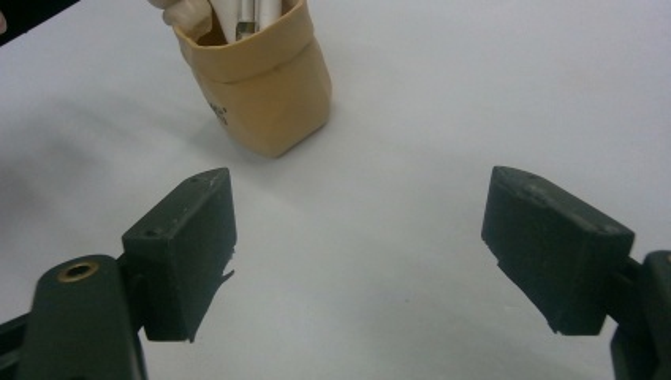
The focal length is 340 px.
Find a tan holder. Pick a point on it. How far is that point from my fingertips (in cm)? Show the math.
Where the fingertips would meet: at (361, 216), depth: about 11.2 cm
Tan holder: at (261, 75), depth: about 16.6 cm
Forward = object depth - fingertip depth = 16.6 - 11.2 = 5.4 cm
Right of the fingertips: about -4.4 cm
Down from the fingertips: about -6.4 cm
Total distance = sqrt(forward^2 + right^2 + down^2) = sqrt(5.4^2 + (-4.4)^2 + (-6.4)^2) = 9.5 cm
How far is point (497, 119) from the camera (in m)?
0.197
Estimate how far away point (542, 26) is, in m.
0.238
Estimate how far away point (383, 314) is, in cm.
14.6
